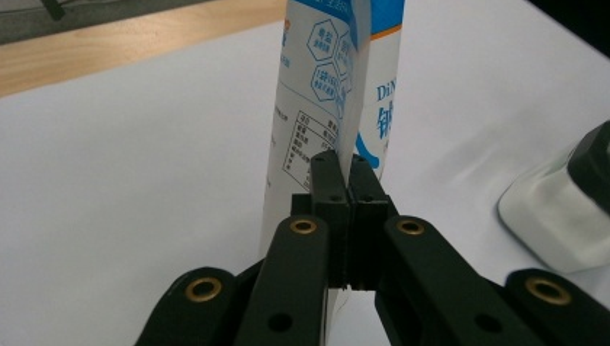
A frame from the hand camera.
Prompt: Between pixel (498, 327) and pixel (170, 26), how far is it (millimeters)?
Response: ~342 millimeters.

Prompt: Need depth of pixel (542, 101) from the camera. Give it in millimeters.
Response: ~355 millimeters.

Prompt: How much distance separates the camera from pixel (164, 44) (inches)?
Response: ~11.2 inches.

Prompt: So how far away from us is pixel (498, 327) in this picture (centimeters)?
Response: ~4.8 centimeters.

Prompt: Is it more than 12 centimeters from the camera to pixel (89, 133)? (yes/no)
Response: Yes.

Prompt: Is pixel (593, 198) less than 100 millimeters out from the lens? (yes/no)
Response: No.

